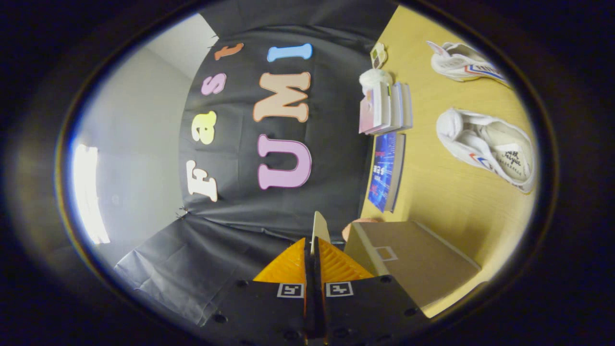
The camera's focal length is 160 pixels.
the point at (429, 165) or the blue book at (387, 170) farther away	The blue book at (387, 170).
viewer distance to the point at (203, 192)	98.0 centimeters.
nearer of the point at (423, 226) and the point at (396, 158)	The point at (423, 226).
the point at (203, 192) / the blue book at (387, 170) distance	117.4 centimeters.
